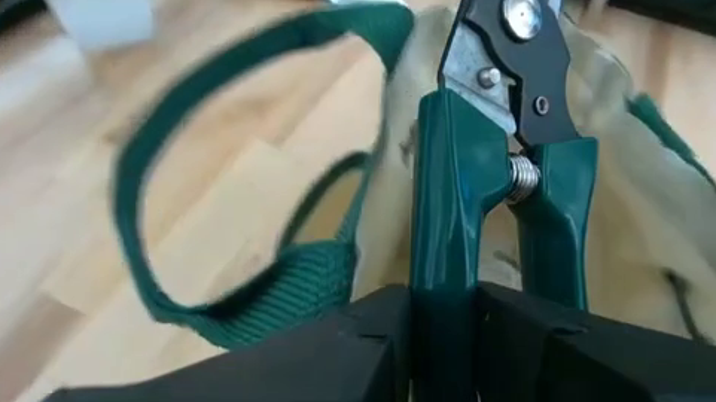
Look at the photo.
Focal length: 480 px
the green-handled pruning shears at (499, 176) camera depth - 11cm
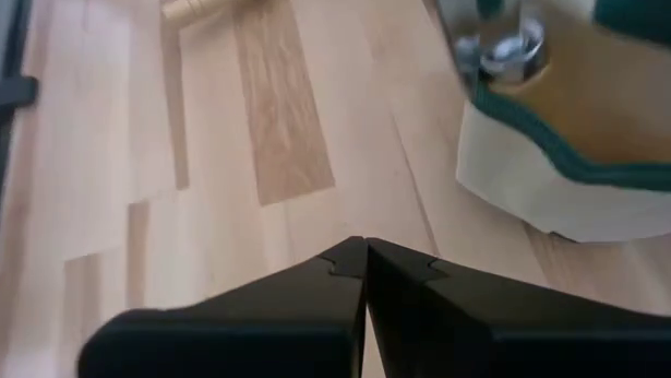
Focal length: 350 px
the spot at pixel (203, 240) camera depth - 21cm
